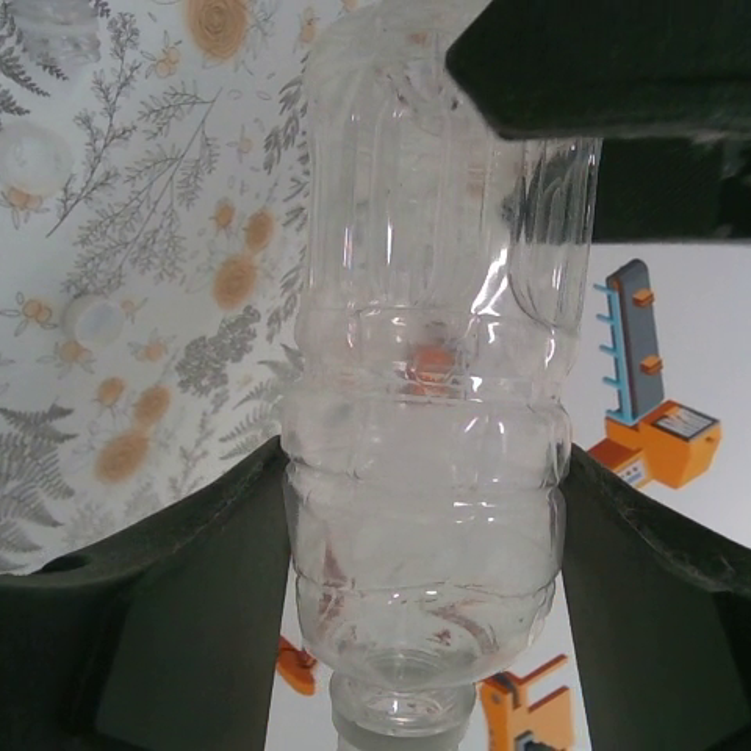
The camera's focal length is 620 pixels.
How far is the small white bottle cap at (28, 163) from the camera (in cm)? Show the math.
Actual size ≈ 3.2 cm
Endpoints: (18, 188), (44, 129)
Size in the image = √((44 − 18)² + (188 − 129)²) = 64 px
Distance from the camera = focal length × actual size / size in the image = 620 × 3.2 / 64 = 31.0 cm
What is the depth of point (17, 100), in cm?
28.7
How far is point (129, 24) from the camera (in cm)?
31.6
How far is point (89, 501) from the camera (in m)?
0.42
